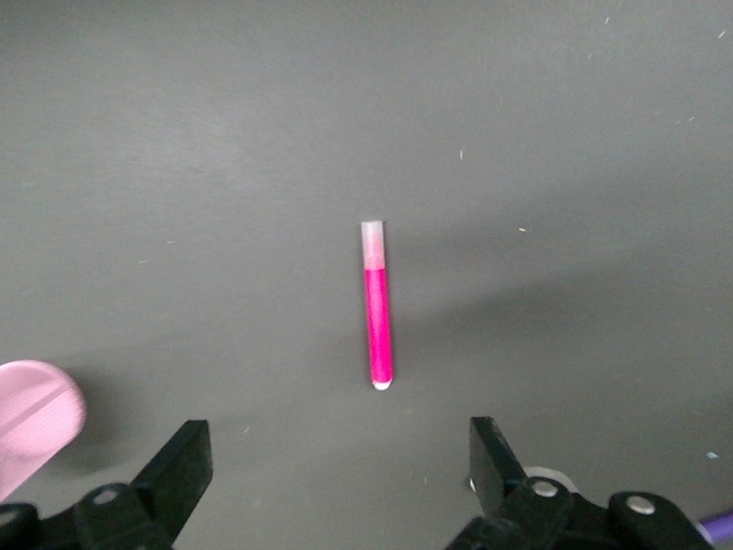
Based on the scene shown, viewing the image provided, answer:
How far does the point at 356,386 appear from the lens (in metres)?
0.369

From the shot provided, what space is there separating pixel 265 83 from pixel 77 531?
298 mm

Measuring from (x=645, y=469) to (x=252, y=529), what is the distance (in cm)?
35.5

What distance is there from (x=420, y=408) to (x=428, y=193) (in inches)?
7.03

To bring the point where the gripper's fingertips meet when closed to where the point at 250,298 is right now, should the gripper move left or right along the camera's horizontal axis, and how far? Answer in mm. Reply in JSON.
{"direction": "left", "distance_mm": 84}

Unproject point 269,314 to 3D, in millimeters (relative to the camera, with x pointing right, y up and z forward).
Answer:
(-80, -28, 354)

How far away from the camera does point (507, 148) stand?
0.334 meters

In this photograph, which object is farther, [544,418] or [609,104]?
[544,418]

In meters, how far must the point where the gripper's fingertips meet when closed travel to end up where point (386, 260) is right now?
0.202

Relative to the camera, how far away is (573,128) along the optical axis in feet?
1.091

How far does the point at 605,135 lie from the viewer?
33.4 centimetres

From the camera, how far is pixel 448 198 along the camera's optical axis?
341 mm

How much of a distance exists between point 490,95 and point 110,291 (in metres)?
0.327

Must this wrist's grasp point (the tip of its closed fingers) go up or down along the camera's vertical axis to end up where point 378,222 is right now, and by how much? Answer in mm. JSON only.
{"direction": "up", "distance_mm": 106}

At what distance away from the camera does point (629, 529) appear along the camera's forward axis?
0.090 m

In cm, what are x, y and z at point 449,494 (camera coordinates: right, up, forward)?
(7.1, -19.0, 39.2)

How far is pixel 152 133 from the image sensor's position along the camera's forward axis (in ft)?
1.062

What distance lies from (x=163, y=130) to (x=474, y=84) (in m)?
0.231

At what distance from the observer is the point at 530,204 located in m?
0.343

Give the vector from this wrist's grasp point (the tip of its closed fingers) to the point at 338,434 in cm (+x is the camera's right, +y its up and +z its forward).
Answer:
(-1.7, -7.0, 21.3)

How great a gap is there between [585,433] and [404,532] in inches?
7.22

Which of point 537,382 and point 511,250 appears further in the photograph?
point 537,382

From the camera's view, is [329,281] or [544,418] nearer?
[329,281]

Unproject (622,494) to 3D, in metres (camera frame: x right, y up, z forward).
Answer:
(0.058, -0.050, 0.102)

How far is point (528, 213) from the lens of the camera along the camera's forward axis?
345 mm
